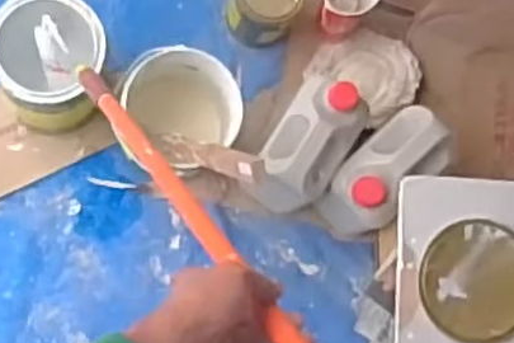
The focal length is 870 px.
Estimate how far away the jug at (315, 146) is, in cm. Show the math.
Opposite edges: (350, 81), (267, 212)
True size ≈ 23.8 cm
Size in pixels = √((350 - 267)² + (212 - 81)²) = 155 px
Distance from the camera = focal length × true size / size in pixels = 870 × 23.8 / 155 = 133.6 cm
